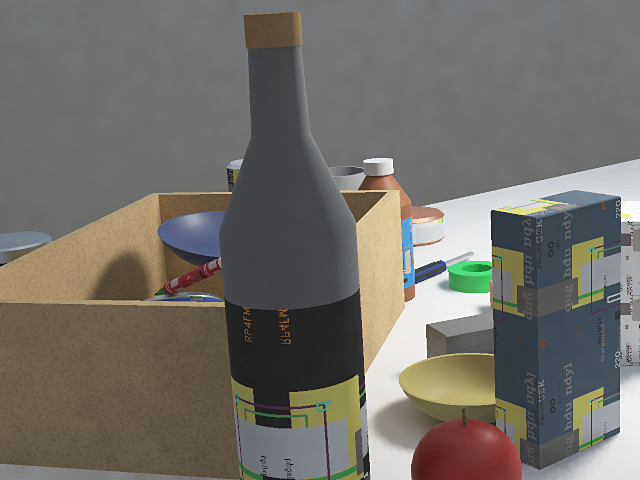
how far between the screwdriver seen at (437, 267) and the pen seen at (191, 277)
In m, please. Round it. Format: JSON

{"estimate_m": 0.37}

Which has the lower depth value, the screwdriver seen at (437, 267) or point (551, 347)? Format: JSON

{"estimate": "point (551, 347)"}

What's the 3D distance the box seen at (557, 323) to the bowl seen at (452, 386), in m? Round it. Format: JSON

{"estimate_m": 0.16}

